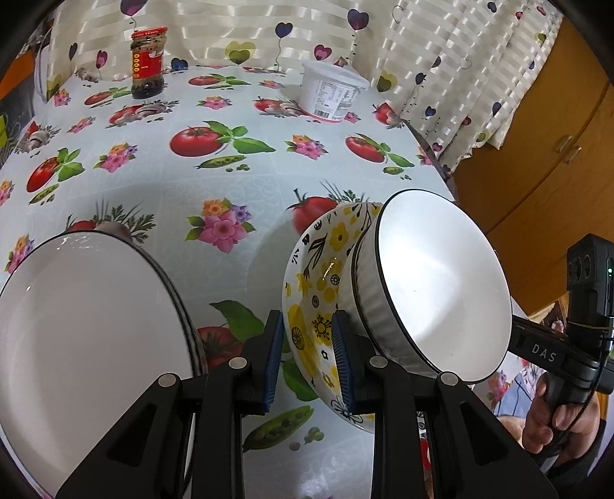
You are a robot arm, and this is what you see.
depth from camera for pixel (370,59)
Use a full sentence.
The depth of pixel (370,59) is 422 mm.
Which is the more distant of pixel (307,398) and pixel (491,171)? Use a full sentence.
Of pixel (307,398) and pixel (491,171), the camera is farther from pixel (491,171).
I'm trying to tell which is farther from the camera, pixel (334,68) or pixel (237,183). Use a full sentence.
Of pixel (334,68) and pixel (237,183), the more remote from the camera is pixel (334,68).
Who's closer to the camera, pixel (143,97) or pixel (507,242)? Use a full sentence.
Pixel (143,97) and pixel (507,242) differ in depth, and the closer of them is pixel (143,97).
